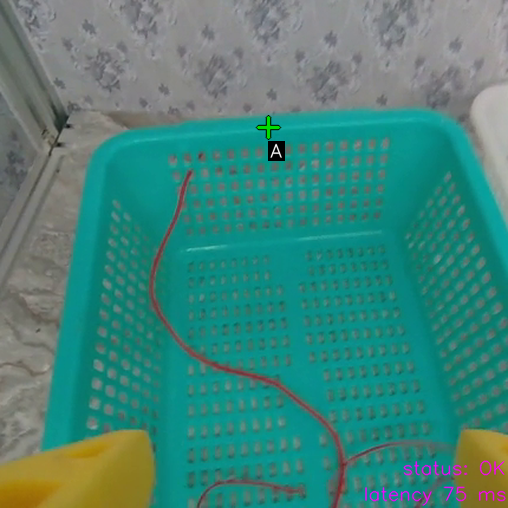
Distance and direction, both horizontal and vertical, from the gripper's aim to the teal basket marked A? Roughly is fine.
left by 2 cm; up by 3 cm
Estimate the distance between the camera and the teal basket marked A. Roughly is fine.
33 cm
